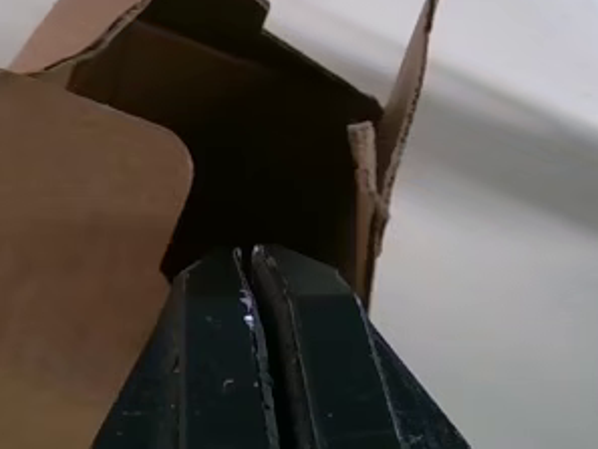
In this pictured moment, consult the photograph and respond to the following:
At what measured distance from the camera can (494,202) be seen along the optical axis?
290mm

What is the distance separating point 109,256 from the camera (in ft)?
0.346

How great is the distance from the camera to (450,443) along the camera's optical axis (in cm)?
6.7

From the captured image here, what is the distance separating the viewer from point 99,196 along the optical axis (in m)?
0.106

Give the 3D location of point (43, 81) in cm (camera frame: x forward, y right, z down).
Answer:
(10.5, -3.5, -2.0)

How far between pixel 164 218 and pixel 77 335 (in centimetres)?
2.0

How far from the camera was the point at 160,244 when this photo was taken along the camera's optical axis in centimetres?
10.8

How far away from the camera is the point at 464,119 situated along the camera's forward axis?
1.057 feet

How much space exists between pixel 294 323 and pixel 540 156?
0.277 meters

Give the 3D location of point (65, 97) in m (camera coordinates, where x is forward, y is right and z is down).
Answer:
(0.105, -0.032, -0.017)

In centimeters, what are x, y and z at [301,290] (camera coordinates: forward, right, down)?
(7.9, 0.0, 0.6)

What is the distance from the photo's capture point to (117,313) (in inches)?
4.07

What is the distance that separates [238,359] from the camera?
0.221 ft

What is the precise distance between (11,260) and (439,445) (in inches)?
2.44

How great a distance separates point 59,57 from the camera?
0.355ft
